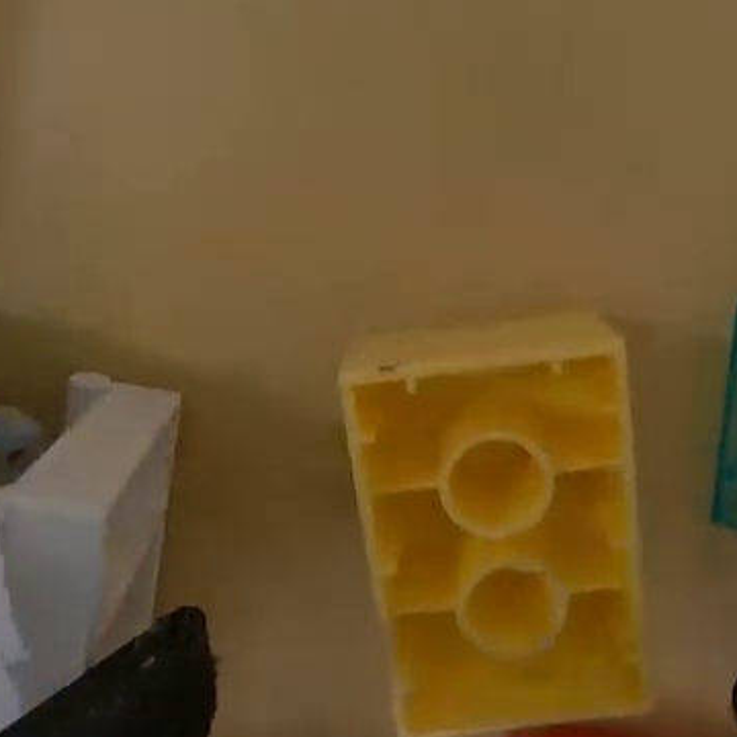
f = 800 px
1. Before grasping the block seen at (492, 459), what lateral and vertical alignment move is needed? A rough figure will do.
Right by 0 cm and up by 2 cm
